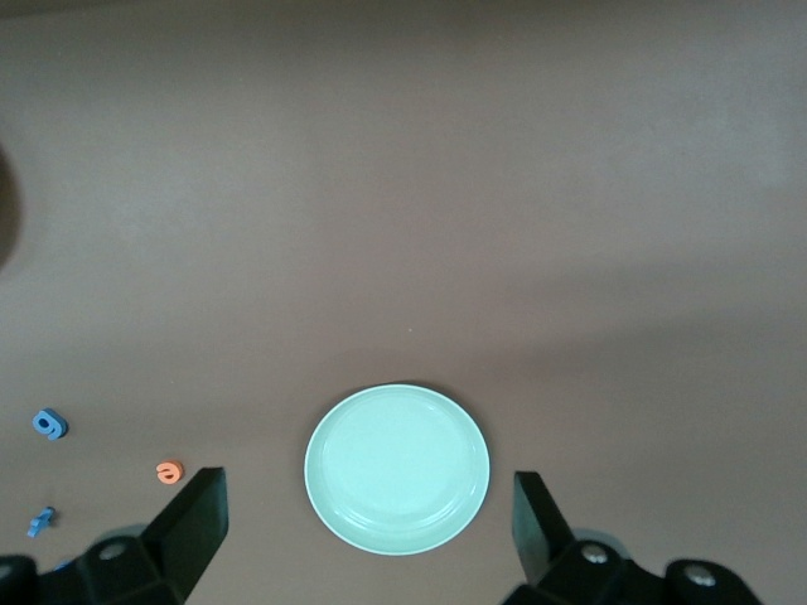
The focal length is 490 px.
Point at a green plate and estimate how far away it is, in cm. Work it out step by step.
Location: (396, 459)
Opposite edges: (305, 470), (488, 470)
Span in pixels = 488 − 305 = 183 px
Real span ≈ 19.7 cm
Distance = focal length × real span ÷ span in pixels = 490 × 19.7 ÷ 183 = 52.7 cm
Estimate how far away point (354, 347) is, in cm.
52.3
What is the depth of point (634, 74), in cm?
47.8
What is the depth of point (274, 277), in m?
0.511
